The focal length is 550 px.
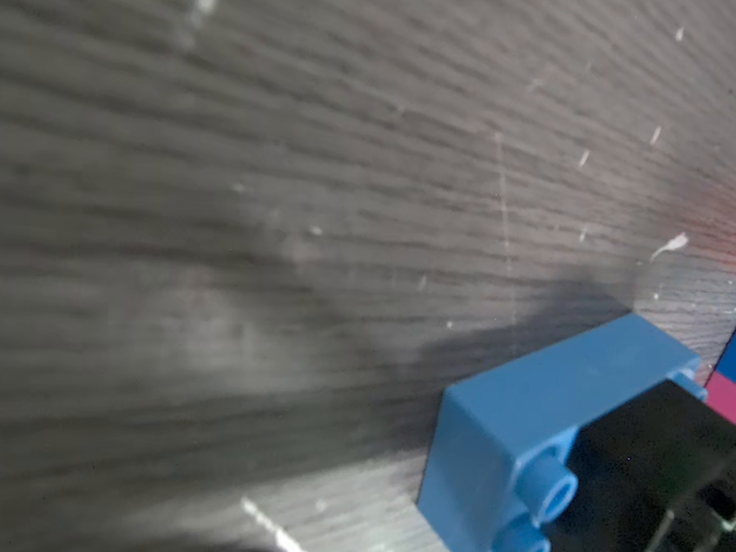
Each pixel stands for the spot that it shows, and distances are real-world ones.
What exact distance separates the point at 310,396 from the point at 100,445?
27 mm

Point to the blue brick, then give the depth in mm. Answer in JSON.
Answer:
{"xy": [532, 436], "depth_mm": 89}

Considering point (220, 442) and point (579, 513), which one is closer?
point (220, 442)

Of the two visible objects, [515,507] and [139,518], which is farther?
[515,507]

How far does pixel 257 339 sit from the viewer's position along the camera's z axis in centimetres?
7.0

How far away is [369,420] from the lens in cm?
9.0

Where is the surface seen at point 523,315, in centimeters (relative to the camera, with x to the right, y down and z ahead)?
(3.0, 0.7, 10.3)

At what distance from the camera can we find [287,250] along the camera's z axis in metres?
0.066

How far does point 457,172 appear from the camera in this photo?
0.249 feet

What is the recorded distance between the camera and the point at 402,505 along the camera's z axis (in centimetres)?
10.9

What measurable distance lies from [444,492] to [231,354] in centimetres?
5.5

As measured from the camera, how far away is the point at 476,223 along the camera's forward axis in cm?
8.3

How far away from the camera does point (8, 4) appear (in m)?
0.043

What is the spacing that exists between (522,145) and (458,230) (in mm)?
15

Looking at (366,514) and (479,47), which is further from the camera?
(366,514)

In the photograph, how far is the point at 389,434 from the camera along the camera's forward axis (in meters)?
0.095

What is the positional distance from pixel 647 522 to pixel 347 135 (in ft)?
0.244

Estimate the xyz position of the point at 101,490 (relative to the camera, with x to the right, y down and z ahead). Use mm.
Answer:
(-31, 24, 66)
